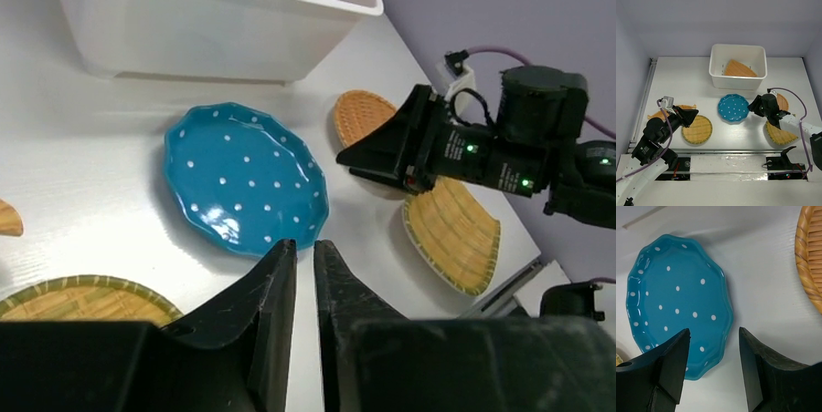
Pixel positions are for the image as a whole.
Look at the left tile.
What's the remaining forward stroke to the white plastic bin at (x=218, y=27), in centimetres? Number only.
32.6
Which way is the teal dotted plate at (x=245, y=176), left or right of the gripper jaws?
left
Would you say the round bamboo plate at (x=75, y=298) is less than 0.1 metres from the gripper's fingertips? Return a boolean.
false
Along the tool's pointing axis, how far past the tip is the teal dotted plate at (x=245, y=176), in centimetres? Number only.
24.4
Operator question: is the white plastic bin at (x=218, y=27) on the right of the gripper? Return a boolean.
false
